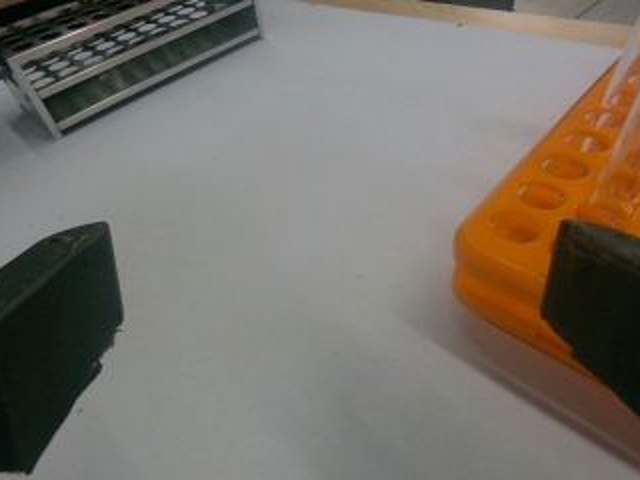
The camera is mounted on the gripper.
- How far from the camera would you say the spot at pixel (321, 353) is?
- About 19.4 centimeters
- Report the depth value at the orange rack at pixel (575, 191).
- About 17.6 centimeters
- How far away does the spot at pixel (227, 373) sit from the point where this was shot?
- About 19.2 centimeters
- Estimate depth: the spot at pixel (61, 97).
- About 36.4 centimeters
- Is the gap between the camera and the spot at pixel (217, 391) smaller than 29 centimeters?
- Yes
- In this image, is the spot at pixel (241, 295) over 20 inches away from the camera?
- No
